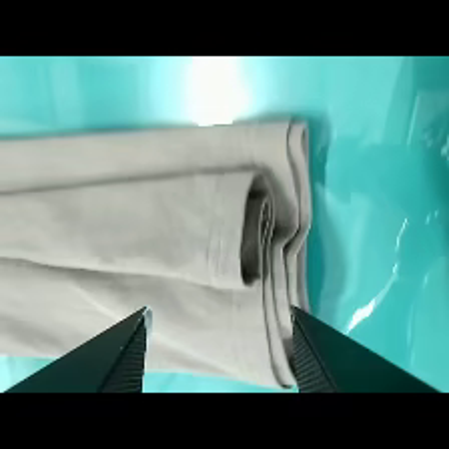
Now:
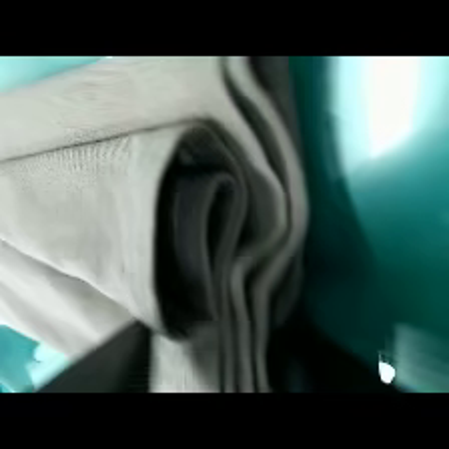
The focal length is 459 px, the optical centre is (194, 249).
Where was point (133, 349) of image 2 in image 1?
on the gripper
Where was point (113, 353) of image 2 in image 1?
on the gripper
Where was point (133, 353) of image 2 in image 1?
on the gripper
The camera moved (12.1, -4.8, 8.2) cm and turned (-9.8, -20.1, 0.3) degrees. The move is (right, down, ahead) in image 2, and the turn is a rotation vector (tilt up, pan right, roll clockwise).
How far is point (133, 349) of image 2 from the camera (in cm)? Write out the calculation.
In image 1: it moves with the camera, so can't triangulate
Depth ≈ 13.3 cm
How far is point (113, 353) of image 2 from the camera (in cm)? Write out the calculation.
In image 1: it moves with the camera, so can't triangulate
Depth ≈ 12.6 cm
